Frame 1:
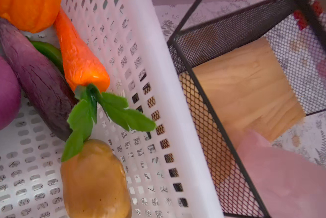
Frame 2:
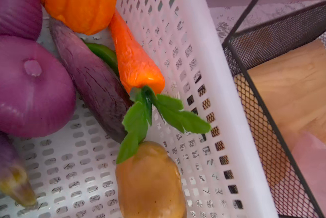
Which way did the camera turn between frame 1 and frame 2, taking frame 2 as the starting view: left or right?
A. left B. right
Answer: B.
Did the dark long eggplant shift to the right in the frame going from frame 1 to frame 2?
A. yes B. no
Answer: A.
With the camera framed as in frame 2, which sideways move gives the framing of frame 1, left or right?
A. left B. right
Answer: B.
